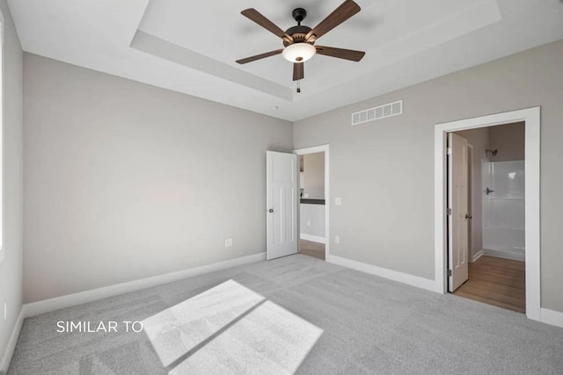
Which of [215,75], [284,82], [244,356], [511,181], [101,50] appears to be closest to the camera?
[244,356]

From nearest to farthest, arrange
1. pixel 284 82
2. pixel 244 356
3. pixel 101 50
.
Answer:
1. pixel 244 356
2. pixel 101 50
3. pixel 284 82

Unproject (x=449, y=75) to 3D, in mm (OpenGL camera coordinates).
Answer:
(2053, 1369, -3135)

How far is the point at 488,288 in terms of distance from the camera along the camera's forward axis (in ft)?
11.1

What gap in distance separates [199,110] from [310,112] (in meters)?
1.96

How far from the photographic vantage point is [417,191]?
344 centimetres

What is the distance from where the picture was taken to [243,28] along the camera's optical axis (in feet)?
8.52

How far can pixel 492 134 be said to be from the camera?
5.44m

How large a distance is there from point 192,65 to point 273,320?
295 centimetres

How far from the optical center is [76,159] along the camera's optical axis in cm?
289

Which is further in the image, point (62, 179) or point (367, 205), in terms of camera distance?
point (367, 205)

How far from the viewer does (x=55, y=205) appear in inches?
109

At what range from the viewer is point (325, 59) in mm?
3213

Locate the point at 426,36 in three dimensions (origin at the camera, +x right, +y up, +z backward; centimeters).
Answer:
(147, 153, -259)

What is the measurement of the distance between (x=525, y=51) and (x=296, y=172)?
11.7 feet

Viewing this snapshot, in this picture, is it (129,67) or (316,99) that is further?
(316,99)

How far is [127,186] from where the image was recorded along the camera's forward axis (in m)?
3.25

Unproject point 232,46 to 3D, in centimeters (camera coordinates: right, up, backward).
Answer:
(-56, 161, -291)

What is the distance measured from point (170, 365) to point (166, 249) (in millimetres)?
1921

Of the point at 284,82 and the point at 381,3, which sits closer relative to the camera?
the point at 381,3

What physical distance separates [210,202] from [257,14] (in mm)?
2804

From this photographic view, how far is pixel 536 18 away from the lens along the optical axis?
83.4 inches

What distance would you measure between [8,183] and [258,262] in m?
3.36
